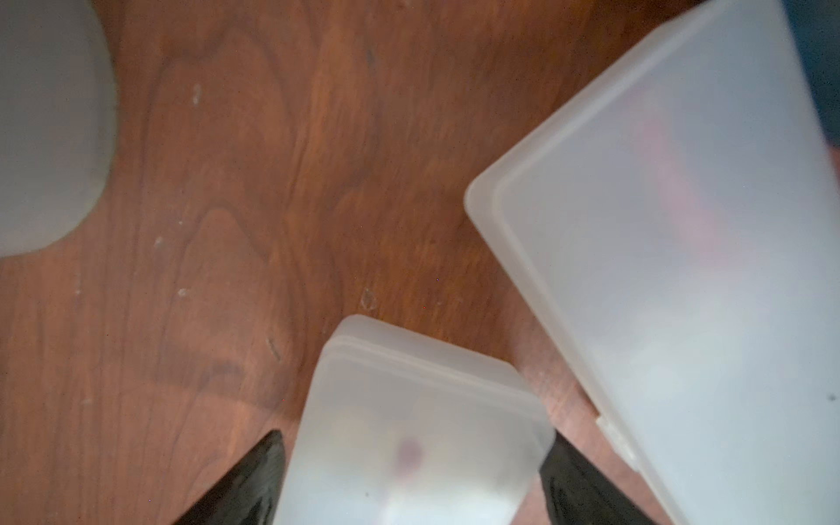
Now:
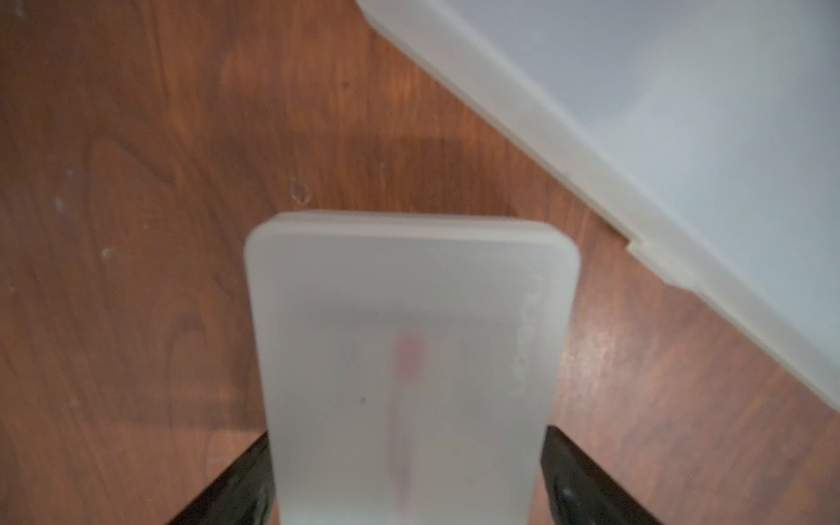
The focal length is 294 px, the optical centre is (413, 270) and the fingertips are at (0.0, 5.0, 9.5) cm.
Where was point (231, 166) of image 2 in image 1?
[321, 265]
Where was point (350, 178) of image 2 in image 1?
[411, 303]
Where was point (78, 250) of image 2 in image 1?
[158, 281]
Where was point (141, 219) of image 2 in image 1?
[226, 277]
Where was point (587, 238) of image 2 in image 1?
[570, 401]
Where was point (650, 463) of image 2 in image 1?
out of view
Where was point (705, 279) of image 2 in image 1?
[642, 460]
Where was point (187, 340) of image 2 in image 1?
[223, 380]
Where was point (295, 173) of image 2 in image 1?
[370, 287]
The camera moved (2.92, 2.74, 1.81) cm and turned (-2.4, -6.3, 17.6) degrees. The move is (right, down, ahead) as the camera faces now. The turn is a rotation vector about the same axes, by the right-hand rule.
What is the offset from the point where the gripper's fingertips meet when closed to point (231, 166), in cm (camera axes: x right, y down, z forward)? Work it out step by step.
Same point in image 1: (321, 265)
Lens distortion: small
With the camera's turn undone = (321, 265) rotated by (2.4, 6.3, -17.6) degrees = (356, 276)
Shift in x = 356 - 231 = 125 px
Pixels from centre = 356 - 413 = -57 px
Depth = (focal length * move right - pixels from centre * move ahead) / shift = (294 * 2.92 - (-57) * 1.81) / 125 = (858.48 - (-103.17)) / 125 = 961.65 / 125 = 7.7 cm
Right of the camera ≈ -4.8 cm
Down from the camera ≈ -2.5 cm
From the fingertips = (right, down, depth) - fingertips = (-4.8, -2.5, 7.7) - (0.0, 5.0, 9.5) = (-4.8, -7.5, -1.8) cm
Would closing now pinch that exact spot? no
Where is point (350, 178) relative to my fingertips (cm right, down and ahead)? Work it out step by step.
Same point in image 1: (411, 303)
Lens distortion: small
With the camera's turn undone = (411, 303) rotated by (2.4, 6.3, -17.6) degrees = (451, 285)
Shift in y = 285 - 178 = 107 px
Pixels from centre = 285 - 270 = 15 px
Depth = (focal length * move down - pixels from centre * move ahead) / shift = (294 * 2.74 - 15 * 1.81) / 107 = (805.56 - 27.15) / 107 = 778.41 / 107 = 7.3 cm
Right of the camera ≈ -1.6 cm
Down from the camera ≈ -2.1 cm
From the fingertips = (right, down, depth) - fingertips = (-1.6, -2.1, 7.3) - (0.0, 5.0, 9.5) = (-1.6, -7.1, -2.2) cm
Would closing now pinch that exact spot? no
